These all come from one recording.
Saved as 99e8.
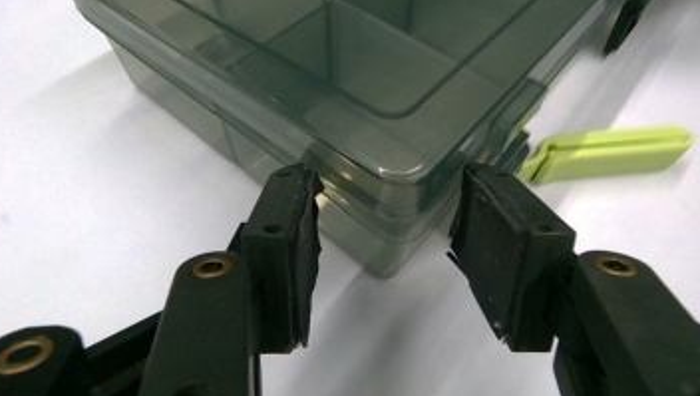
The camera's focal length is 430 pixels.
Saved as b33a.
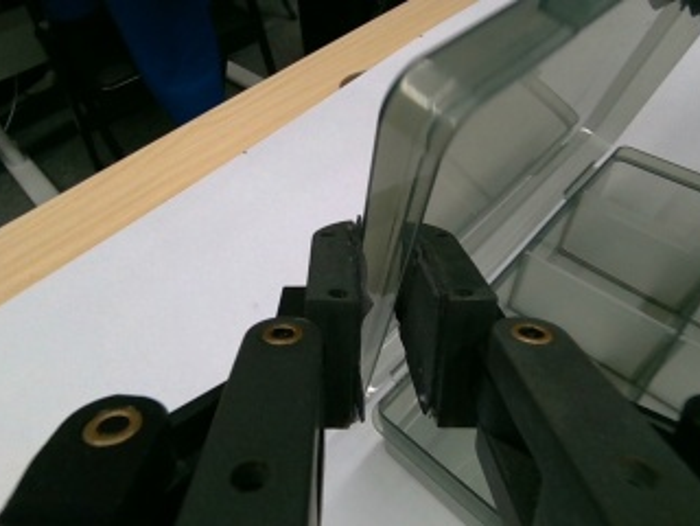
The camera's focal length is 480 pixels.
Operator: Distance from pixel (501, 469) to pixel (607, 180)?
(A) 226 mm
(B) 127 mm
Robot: A
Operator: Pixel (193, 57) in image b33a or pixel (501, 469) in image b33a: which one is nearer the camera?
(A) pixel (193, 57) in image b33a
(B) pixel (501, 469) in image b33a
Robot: B
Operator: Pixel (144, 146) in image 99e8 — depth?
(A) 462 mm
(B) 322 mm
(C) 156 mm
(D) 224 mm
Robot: C
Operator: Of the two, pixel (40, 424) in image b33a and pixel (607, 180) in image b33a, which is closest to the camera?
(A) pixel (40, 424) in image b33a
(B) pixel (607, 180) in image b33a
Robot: A
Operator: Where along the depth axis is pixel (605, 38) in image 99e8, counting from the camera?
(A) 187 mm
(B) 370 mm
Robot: A
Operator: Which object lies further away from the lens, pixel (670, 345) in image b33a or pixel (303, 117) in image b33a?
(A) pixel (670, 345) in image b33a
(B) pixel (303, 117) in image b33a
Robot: B
